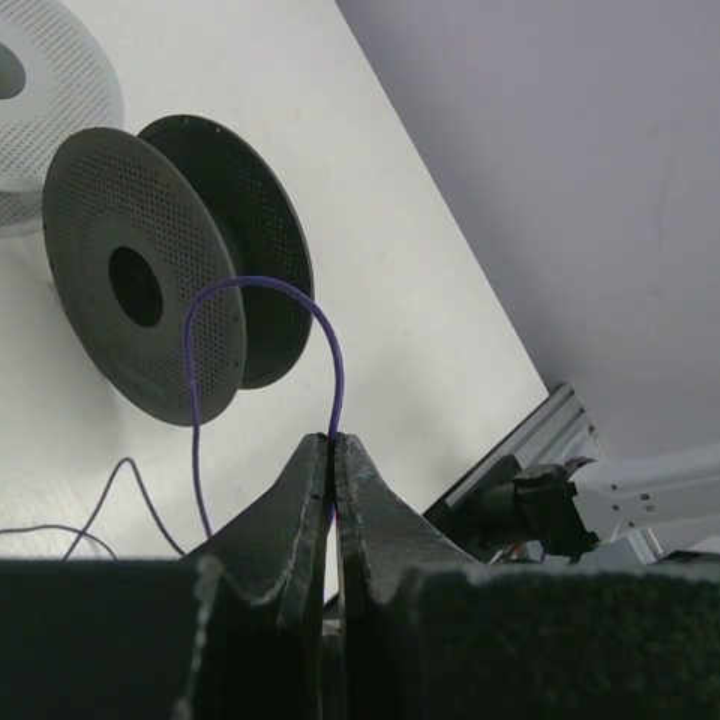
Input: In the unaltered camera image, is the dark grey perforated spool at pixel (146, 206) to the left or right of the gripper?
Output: left
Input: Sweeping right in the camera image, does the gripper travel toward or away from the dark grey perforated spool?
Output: away from
